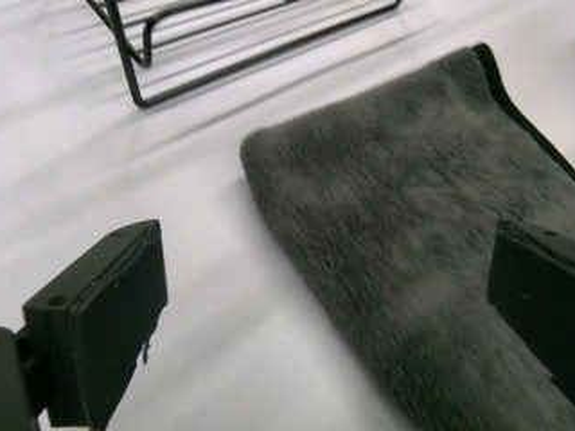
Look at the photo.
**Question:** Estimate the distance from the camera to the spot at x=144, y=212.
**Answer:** 0.167 metres

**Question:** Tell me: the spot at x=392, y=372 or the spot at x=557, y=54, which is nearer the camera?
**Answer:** the spot at x=392, y=372

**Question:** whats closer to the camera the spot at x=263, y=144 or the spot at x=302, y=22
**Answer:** the spot at x=263, y=144

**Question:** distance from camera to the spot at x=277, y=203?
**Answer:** 0.167 metres

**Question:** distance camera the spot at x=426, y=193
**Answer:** 0.169 metres

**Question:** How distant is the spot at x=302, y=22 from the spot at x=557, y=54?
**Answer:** 0.186 metres

